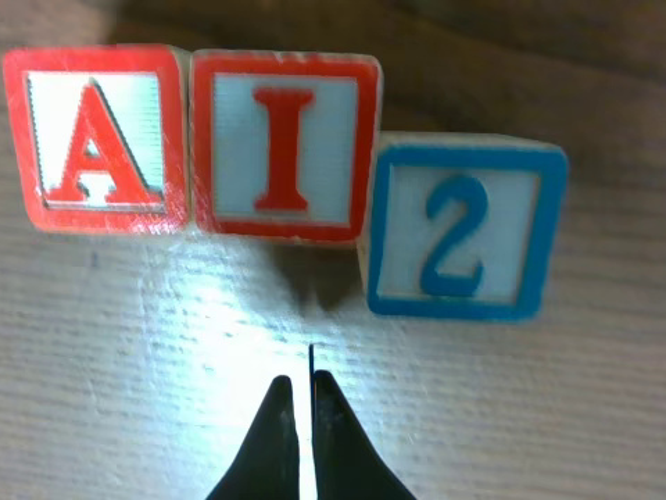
[INFO] the spot at 219,38 camera distance (centimetres): 9.4
[INFO] far object the spot at 403,425 vs the spot at 605,124: spot at 403,425
[INFO] the spot at 471,352 depth (centimetres): 11.6
